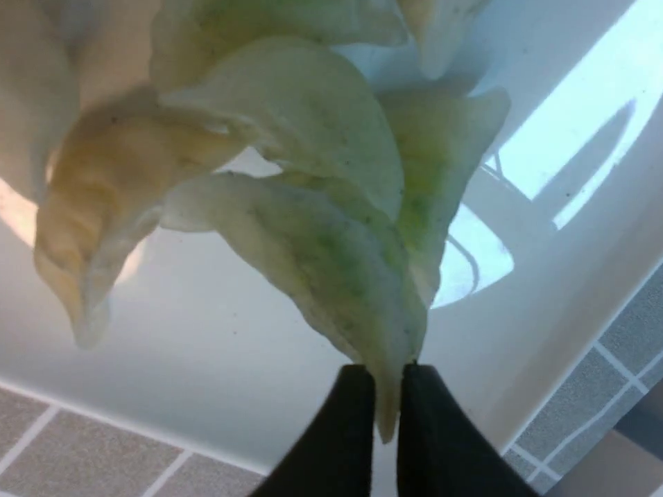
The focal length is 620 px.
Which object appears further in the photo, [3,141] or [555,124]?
[555,124]

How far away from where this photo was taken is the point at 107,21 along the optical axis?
12.6 cm

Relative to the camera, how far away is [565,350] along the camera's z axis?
0.189 metres

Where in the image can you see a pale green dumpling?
[329,276]

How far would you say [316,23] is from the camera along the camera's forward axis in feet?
0.417

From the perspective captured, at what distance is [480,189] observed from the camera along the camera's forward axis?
0.173m

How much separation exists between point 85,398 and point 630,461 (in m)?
0.386

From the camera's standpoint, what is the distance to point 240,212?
127 mm

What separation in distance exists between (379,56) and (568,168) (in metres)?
0.070

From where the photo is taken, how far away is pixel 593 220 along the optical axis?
187 millimetres

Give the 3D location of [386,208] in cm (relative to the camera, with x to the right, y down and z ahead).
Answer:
(1.2, -0.9, 13.4)

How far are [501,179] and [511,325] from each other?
0.050 metres

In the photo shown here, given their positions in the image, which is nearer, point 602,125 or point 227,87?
point 227,87

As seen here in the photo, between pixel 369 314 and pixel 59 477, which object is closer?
pixel 369 314

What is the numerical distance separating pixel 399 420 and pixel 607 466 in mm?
390

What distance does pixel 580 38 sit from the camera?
16.2 cm

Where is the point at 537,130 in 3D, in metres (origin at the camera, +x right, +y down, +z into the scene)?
(0.057, -0.033, 0.170)

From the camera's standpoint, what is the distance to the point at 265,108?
11.7cm
